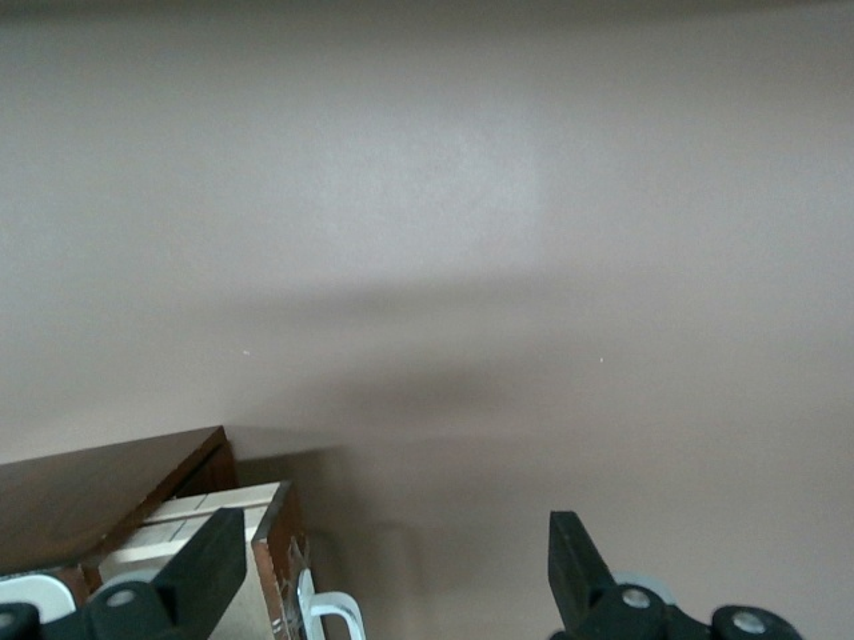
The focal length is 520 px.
how far is the white handle in front of gripper along the direction its pointing
Tell me briefly.
Answer: About 0.165 metres along the axis.
How much do the fingers need to go left or right to get in line with the white handle? Tell me briefly.
Answer: Something like 0.067 metres left.
I want to point straight at the white handle. In my camera view, up or down? Tell me briefly.
Answer: Down.
